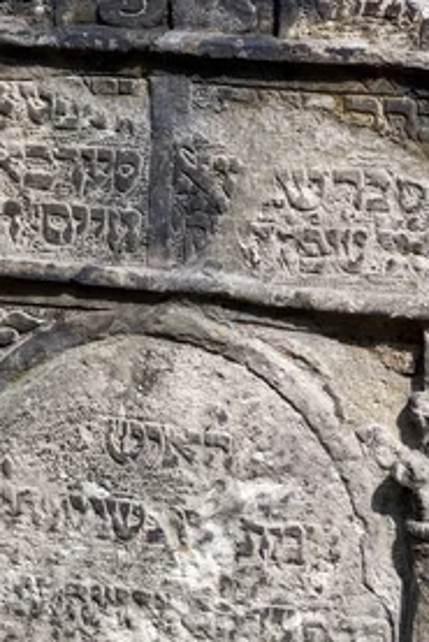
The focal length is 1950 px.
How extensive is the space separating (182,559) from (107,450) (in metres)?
0.25

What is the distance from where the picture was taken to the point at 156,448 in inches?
142

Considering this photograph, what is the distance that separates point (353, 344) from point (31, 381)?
64 centimetres

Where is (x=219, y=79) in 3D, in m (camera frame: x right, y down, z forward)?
(0.01, -0.42, 3.41)

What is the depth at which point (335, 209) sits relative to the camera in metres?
3.37

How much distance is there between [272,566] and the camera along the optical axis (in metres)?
3.53

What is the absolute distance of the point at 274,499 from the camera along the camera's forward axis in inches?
139

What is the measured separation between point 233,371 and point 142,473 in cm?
28

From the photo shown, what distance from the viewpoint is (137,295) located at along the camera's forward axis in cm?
352

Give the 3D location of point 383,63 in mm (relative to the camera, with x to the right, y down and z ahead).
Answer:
(283, -430, 3252)

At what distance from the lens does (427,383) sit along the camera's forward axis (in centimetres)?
336

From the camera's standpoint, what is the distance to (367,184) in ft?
11.0

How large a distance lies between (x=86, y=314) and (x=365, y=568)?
0.69 metres

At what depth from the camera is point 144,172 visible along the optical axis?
3.48 metres

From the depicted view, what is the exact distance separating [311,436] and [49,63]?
82 centimetres

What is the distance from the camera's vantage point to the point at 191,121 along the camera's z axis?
344cm

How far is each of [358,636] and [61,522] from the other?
0.61 metres

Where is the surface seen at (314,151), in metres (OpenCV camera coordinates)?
(0.17, -0.29, 3.37)
